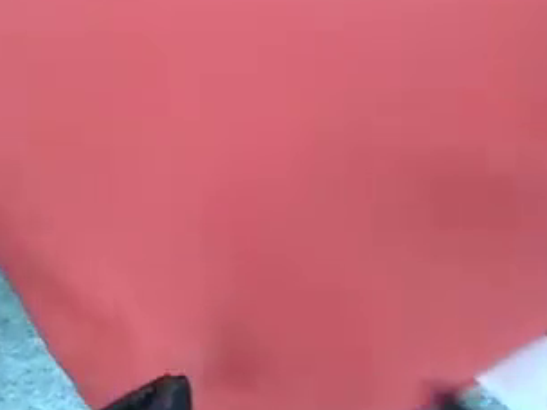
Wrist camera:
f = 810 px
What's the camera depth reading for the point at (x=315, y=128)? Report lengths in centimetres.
roughly 17.6 centimeters
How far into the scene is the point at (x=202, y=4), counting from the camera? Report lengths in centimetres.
roughly 17.8 centimeters
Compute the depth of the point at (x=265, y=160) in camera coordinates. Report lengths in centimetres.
roughly 17.8 centimeters
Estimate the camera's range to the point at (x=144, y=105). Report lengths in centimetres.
roughly 18.1 centimeters
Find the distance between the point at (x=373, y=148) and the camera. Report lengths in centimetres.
roughly 17.8 centimeters
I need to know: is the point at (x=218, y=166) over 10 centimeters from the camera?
yes
